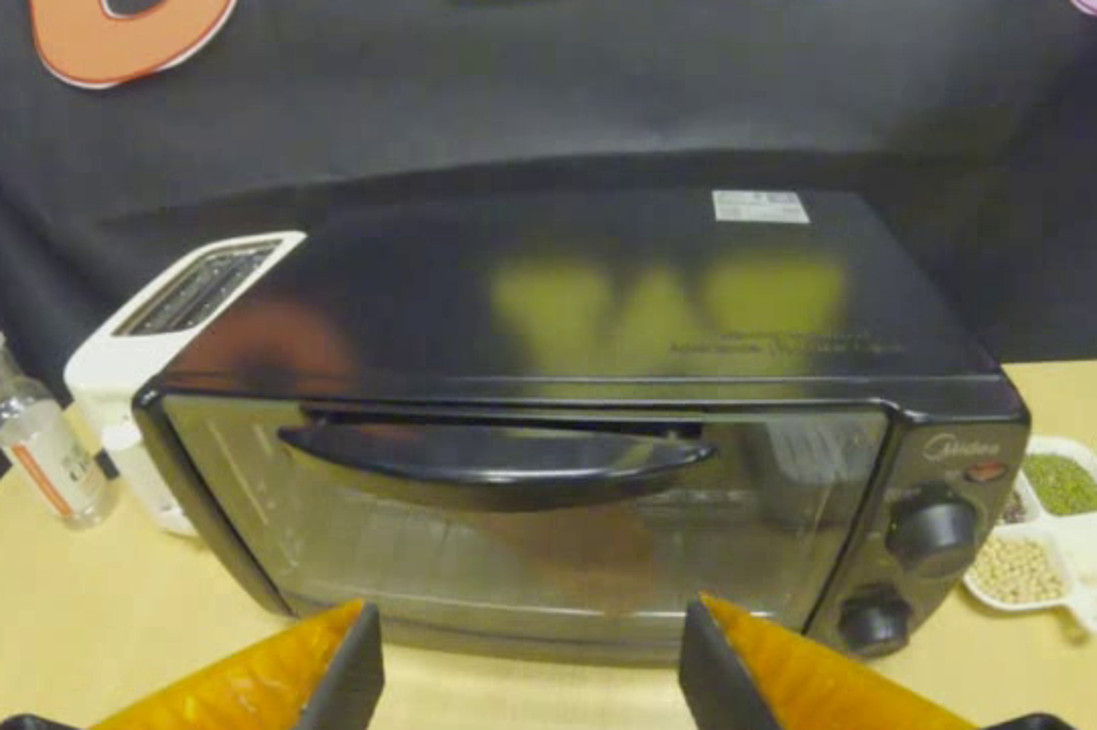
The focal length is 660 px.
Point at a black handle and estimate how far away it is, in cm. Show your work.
Location: (447, 465)
Endpoints: (322, 463), (679, 470)
Span in the image = √((679 - 322)² + (470 - 463)²) = 357 px
Actual span ≈ 10.9 cm
Distance = focal length · actual span / span in the image = 660 · 10.9 / 357 = 20.2 cm
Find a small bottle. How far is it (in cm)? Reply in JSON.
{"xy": [23, 414], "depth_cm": 35.6}
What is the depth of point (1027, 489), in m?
0.339
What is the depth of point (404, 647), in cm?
32.4
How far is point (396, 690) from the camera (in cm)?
29.6
